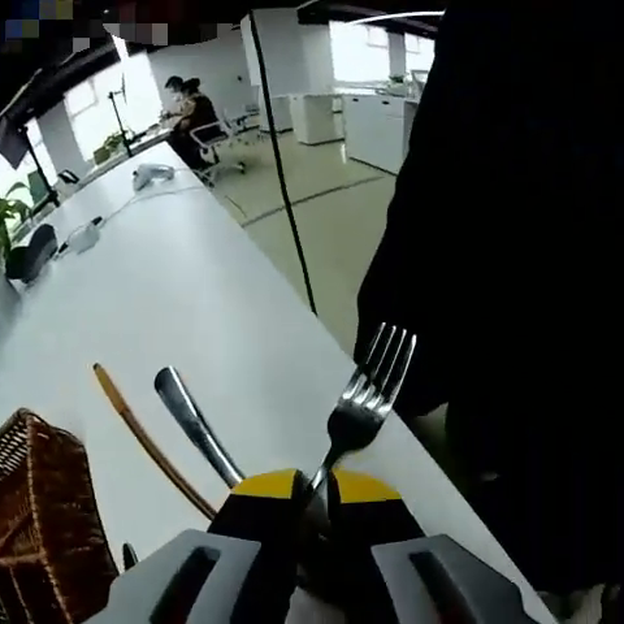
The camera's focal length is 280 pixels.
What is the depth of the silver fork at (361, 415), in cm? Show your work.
Physical size ~ 2.5 cm
Edge pixels: (338, 402), (380, 426)
Apparent size = sqrt((380 - 338)**2 + (426 - 402)**2) = 48 px
Depth = focal length * physical size / apparent size = 280 * 2.5 / 48 = 14.6 cm
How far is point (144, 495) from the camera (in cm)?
11.5
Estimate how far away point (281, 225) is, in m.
1.574
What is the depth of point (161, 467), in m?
0.126
